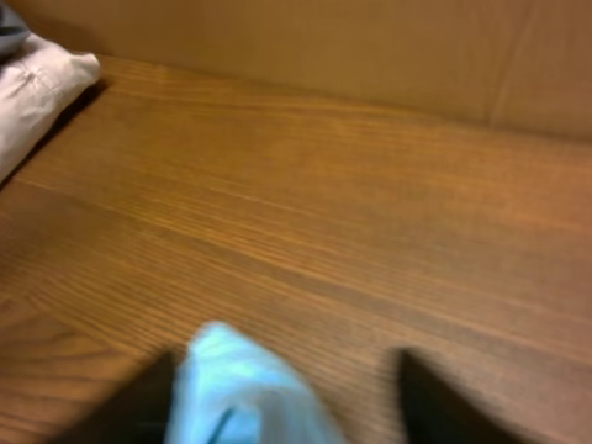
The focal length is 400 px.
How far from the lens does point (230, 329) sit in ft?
0.828

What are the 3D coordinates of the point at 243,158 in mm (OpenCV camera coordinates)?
(-43, -52, 325)

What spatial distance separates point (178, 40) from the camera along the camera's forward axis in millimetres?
361

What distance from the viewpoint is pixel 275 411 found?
20.2cm

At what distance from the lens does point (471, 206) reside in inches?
10.88

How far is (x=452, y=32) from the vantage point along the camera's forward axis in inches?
10.29

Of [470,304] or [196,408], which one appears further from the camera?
[470,304]

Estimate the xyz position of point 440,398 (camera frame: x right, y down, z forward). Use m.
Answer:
(0.024, 0.029, 0.067)

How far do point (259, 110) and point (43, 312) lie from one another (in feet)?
0.755

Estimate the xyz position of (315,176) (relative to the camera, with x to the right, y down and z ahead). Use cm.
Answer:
(1.4, -3.4, 30.6)

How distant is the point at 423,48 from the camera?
278 millimetres

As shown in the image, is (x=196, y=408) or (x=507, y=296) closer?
(x=196, y=408)

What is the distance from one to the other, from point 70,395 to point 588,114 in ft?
1.269

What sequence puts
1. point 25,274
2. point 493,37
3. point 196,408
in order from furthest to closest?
point 25,274 → point 493,37 → point 196,408

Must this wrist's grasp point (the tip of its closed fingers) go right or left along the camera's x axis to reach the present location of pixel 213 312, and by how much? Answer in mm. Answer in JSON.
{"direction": "left", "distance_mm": 51}

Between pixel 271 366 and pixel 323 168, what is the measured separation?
151 mm

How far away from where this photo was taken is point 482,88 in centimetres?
28.8

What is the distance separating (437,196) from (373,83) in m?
0.107

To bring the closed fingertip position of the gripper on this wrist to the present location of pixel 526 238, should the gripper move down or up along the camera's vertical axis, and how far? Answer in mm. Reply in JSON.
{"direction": "up", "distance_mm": 24}

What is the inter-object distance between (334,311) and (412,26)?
0.194 m

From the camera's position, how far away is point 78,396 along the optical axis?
0.242 metres

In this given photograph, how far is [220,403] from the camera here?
0.645 feet

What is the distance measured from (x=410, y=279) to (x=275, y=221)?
101 millimetres

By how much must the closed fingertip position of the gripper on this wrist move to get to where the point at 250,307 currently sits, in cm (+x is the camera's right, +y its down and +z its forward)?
(-2.6, 2.1, 16.3)

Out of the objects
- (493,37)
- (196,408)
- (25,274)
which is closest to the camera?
(196,408)

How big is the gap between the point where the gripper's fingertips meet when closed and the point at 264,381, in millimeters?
124

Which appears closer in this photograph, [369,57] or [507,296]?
[507,296]
